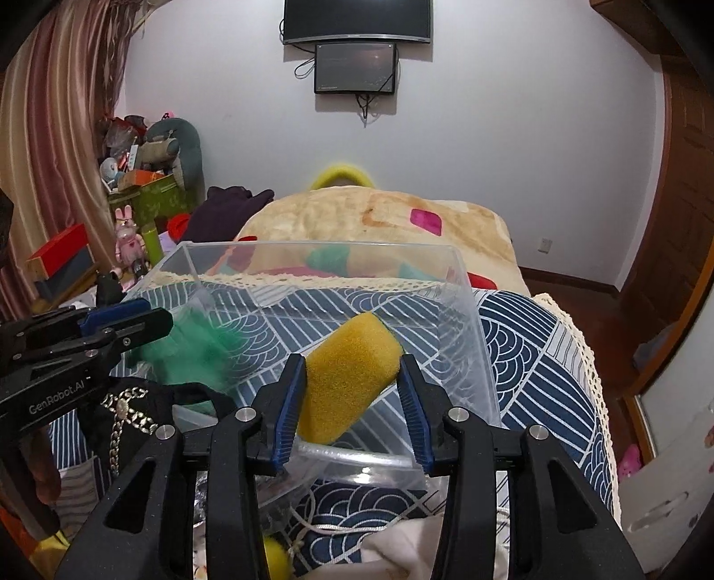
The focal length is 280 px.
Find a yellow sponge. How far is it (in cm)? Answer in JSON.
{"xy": [355, 361], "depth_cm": 10.5}
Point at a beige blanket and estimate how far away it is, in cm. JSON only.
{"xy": [350, 212], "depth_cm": 65.6}
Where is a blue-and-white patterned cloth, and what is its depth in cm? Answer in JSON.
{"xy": [536, 365], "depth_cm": 17.0}
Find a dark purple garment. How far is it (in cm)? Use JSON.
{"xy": [219, 218], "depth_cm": 67.4}
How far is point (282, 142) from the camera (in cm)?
130.9
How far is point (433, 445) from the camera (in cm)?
6.6
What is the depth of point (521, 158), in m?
1.134
